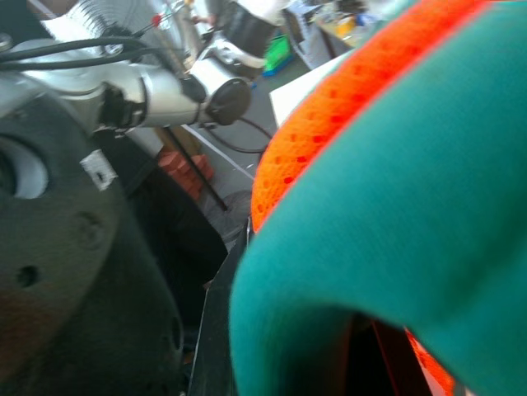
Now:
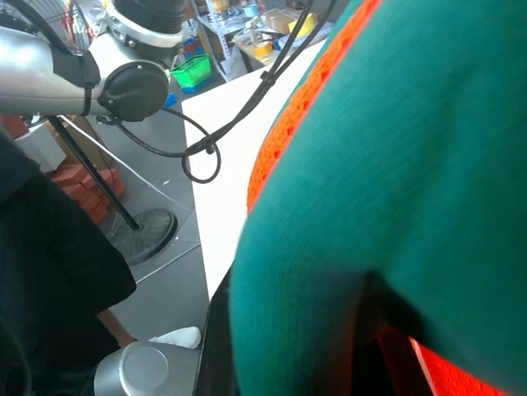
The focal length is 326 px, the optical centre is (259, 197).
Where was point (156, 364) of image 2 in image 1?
hidden
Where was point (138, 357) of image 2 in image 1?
hidden
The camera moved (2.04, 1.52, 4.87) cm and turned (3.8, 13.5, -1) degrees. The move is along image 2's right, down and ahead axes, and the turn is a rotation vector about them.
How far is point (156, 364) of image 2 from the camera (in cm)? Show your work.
Same point in image 1: hidden, so can't triangulate
Depth by eye ≈ 36.7 cm
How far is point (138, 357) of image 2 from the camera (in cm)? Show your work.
Same point in image 1: hidden, so can't triangulate
Depth by eye ≈ 35.9 cm
